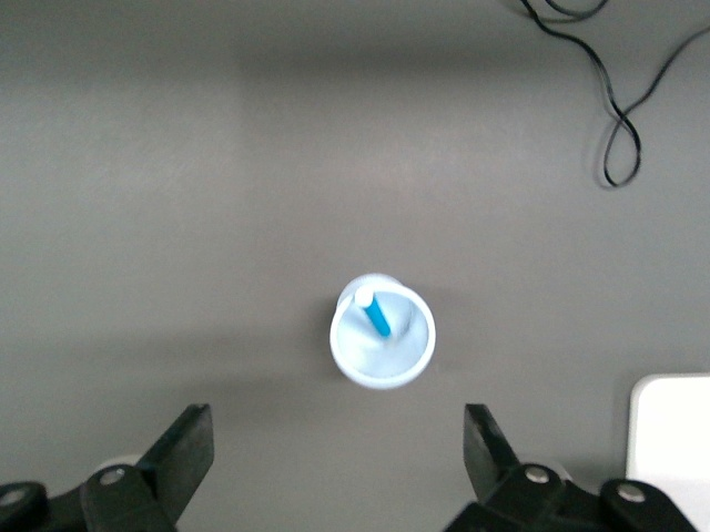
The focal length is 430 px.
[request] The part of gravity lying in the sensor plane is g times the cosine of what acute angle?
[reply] 84°
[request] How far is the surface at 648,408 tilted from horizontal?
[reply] 1°
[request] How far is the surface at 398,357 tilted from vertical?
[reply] 3°
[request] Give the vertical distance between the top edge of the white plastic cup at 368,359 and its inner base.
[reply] 0.088 metres
